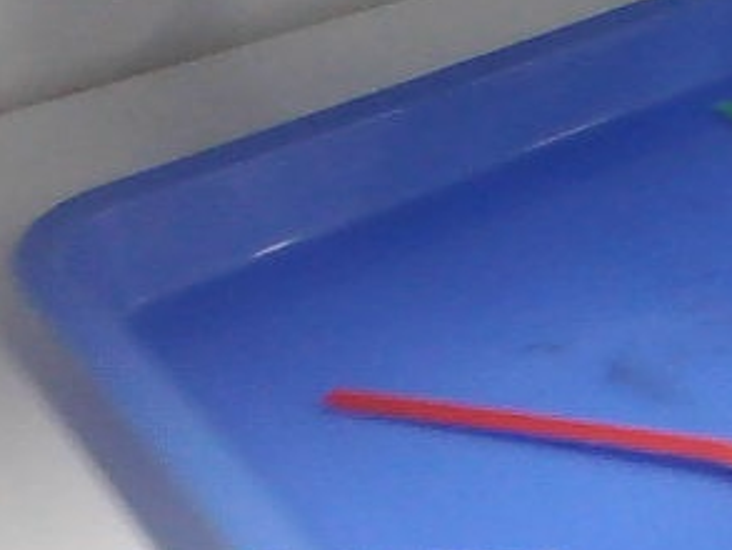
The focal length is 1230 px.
Question: Tell me how far into the scene point <276, 311> sits, measured from the camera. Measure in cm. Return JSON.
Answer: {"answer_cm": 34.9}

Question: Depth of point <316, 6> from the viewer, in cm? Return JSON.
Answer: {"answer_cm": 54.1}

Question: Could you estimate how far point <221, 206> is from the camera, in cm? Return JSON.
Answer: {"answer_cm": 36.8}

Question: Between point <306, 166> and point <276, 311>, how far is it, in cm? Return JSON.
Answer: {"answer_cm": 5.3}

Question: Need the closer of point <306, 166> and point <528, 408> to the camera. Return JSON.
Answer: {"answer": "point <528, 408>"}

